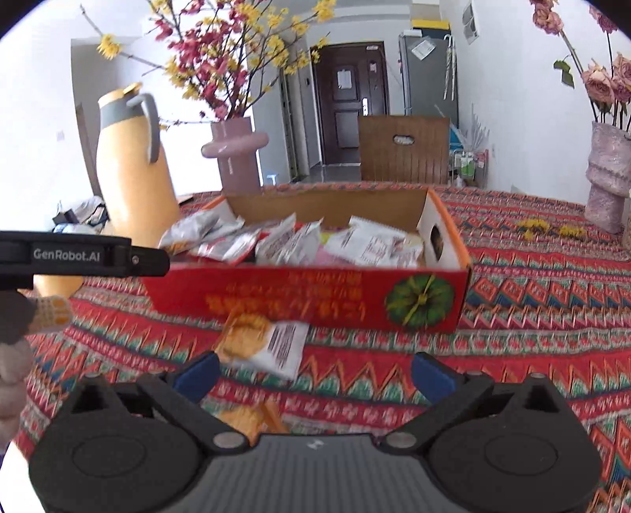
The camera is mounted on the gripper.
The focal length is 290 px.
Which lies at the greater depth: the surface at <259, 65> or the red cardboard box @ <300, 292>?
surface at <259, 65>
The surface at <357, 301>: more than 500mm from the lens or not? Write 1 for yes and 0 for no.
0
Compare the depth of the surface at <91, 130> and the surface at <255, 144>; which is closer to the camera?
surface at <255, 144>
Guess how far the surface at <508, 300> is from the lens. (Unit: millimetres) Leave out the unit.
268
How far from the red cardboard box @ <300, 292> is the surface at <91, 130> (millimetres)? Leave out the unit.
4579
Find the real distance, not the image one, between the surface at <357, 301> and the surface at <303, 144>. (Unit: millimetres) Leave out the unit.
3924
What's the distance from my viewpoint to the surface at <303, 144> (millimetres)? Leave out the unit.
3656
